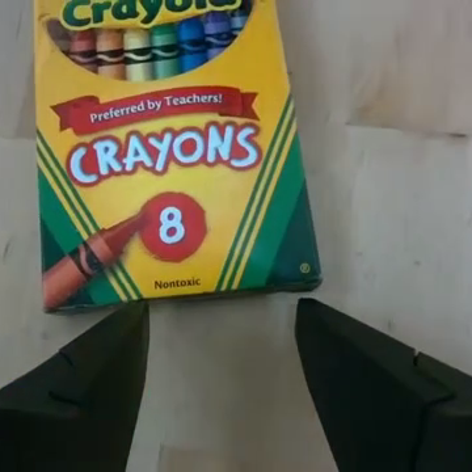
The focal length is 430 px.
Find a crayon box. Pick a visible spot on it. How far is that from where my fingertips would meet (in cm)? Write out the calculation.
Where the fingertips would meet: at (225, 313), depth ≈ 11.0 cm
Crayon box: at (175, 207), depth ≈ 10.7 cm
Ahead = object depth - fingertip depth = 10.7 - 11.0 = -0.3 cm
Right of the fingertips ≈ -1.3 cm
Down from the fingertips ≈ -2.7 cm
Total distance = √(ahead² + right² + down²) = √((-0.3)² + (-1.3)² + (-2.7)²) = 3.0 cm
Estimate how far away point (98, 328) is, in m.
0.085
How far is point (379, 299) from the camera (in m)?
0.113
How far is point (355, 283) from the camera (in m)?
0.114
